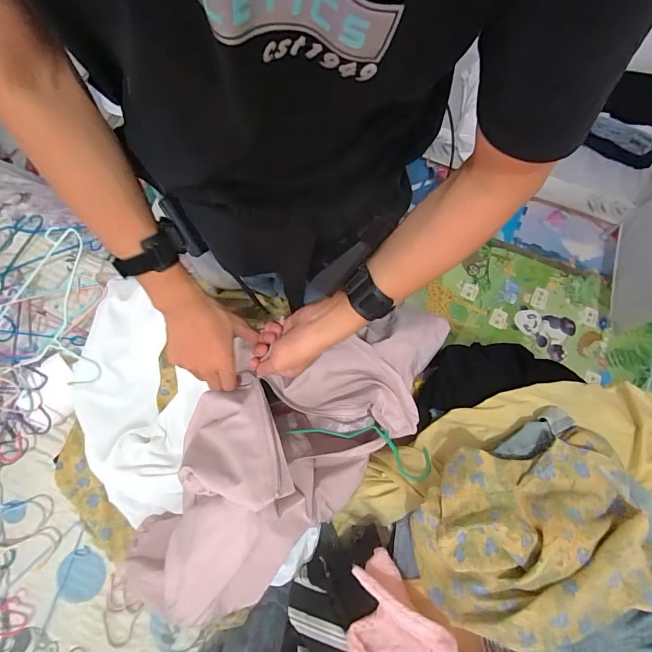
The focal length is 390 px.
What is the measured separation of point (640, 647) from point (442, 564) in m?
0.219

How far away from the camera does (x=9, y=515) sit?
77.9cm

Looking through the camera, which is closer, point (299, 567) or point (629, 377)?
point (299, 567)

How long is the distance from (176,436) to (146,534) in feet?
0.548

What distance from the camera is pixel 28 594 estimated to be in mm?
742

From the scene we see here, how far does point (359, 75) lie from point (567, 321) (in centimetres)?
126.2

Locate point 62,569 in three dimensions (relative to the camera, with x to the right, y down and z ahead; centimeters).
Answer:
(-49.8, 46.6, 75.4)

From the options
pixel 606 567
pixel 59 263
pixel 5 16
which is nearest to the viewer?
pixel 5 16

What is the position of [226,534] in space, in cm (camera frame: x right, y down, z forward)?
(-12.7, 27.3, 50.3)

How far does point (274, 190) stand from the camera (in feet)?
1.125

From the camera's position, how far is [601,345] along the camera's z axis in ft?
3.946

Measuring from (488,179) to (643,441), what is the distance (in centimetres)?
44.6

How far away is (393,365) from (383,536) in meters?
0.288

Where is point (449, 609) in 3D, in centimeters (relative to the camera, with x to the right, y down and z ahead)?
(14.9, 34.2, 44.3)

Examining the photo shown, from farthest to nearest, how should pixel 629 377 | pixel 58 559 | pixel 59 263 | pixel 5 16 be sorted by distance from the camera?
pixel 629 377 → pixel 59 263 → pixel 58 559 → pixel 5 16

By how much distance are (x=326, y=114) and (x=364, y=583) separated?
528 millimetres

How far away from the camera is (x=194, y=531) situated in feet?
1.711

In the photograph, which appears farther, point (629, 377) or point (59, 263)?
point (629, 377)

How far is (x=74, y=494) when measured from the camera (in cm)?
72.4

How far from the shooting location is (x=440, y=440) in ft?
1.838

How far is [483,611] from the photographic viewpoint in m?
0.413

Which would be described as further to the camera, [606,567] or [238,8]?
[606,567]

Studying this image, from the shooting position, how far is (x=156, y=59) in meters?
0.273
